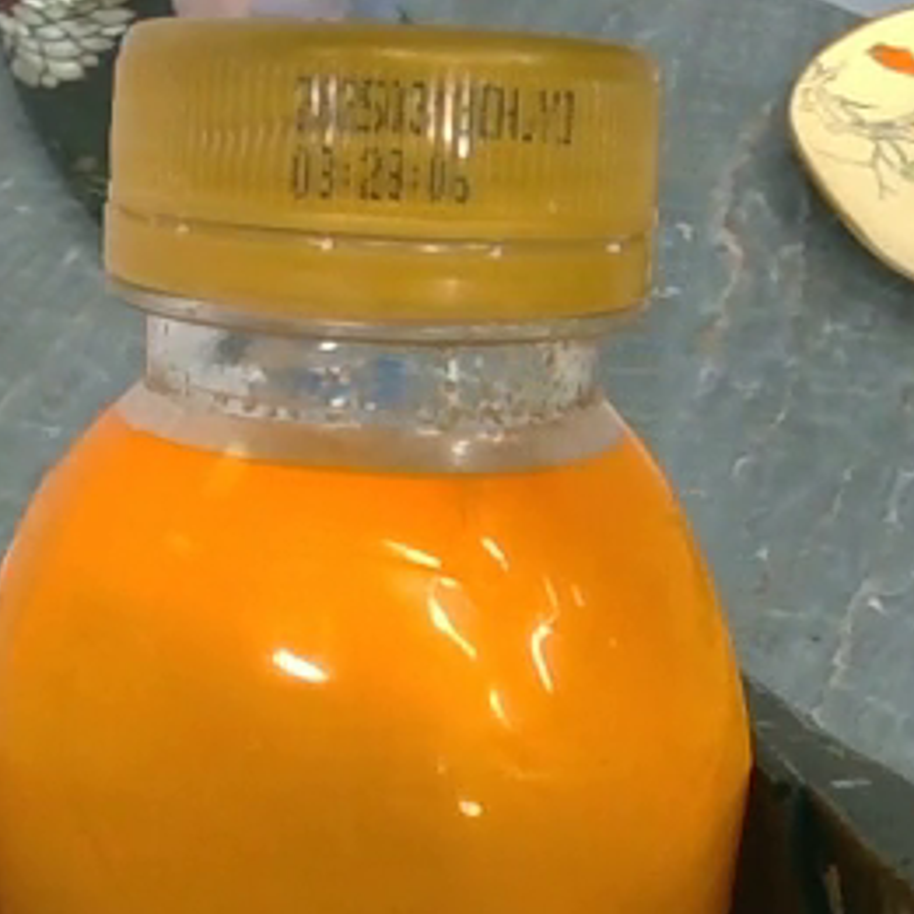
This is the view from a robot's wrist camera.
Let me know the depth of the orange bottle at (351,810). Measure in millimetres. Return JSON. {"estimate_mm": 83}
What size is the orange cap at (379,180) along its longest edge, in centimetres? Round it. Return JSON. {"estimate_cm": 4}
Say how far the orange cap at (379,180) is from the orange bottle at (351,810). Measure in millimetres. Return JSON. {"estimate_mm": 39}
